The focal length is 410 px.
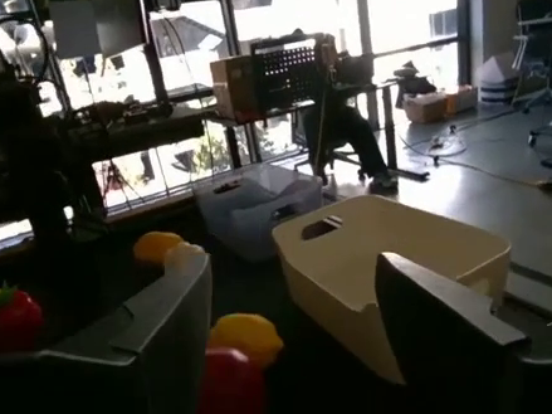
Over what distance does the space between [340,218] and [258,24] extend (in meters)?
3.592

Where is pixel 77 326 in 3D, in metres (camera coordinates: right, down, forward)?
(-0.233, 0.140, 0.469)

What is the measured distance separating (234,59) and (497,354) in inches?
99.02

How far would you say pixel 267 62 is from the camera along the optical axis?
2.418 metres

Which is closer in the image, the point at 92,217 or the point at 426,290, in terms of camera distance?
the point at 426,290

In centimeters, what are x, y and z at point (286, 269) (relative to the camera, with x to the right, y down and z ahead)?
(1.0, 6.4, 41.6)

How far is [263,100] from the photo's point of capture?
243.3 cm

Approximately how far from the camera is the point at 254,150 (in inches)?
149.38

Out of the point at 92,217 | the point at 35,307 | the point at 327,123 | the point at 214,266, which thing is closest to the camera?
the point at 35,307

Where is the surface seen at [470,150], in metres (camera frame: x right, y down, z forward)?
(1.691, -0.494, 3.585)

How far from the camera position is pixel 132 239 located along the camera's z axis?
0.702 metres

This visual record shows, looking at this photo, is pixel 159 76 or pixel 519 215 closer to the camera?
pixel 159 76

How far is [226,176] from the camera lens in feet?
2.333

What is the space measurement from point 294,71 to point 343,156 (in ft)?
3.795

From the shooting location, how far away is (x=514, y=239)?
2.135 metres

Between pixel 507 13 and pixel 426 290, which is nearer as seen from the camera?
pixel 426 290

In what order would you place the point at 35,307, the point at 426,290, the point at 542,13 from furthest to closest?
the point at 542,13 > the point at 35,307 > the point at 426,290

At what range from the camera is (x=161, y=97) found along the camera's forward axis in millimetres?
1480

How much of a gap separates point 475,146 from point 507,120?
99.8 centimetres

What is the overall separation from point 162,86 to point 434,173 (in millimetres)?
2442

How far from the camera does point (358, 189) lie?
318.1cm

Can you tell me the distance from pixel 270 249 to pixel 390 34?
4.440 m

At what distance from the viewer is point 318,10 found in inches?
153.40
